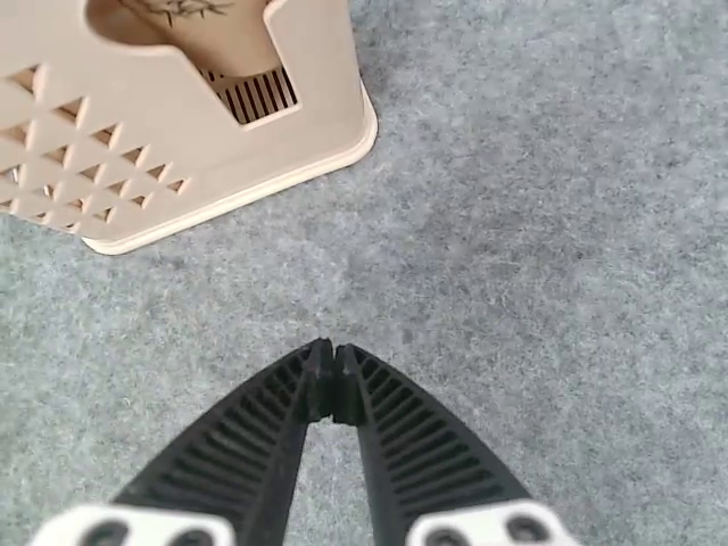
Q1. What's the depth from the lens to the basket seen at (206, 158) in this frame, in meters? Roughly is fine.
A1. 0.19 meters.

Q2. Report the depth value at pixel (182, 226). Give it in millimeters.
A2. 230 millimeters.

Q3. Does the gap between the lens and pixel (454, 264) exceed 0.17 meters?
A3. Yes.

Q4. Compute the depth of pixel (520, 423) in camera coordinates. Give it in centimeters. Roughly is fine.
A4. 20 centimeters.

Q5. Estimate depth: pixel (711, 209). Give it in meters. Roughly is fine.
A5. 0.21 meters.

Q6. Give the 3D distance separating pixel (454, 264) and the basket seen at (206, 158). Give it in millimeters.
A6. 108 millimeters.

